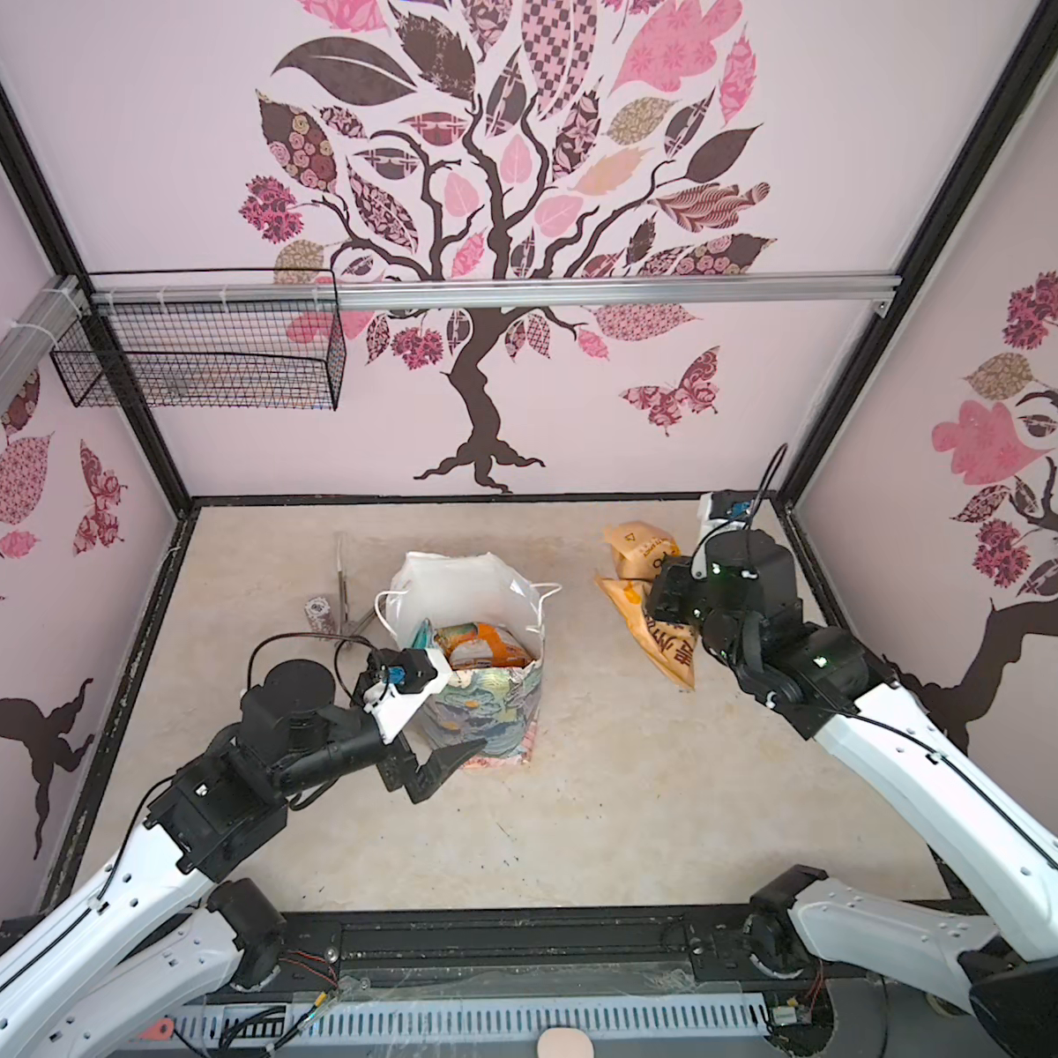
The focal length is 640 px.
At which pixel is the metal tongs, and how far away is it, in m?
(341, 581), 1.094 m
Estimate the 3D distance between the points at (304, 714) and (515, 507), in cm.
81.2
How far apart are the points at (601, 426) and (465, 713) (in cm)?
64.5
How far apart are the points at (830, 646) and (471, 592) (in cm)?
48.0
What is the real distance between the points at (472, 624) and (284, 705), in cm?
49.8
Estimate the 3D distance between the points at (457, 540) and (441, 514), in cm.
7.6
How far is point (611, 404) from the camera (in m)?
1.139
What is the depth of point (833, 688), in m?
0.492
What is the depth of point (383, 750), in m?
0.589
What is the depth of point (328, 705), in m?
0.509
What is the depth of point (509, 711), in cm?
77.6
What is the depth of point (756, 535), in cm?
56.0
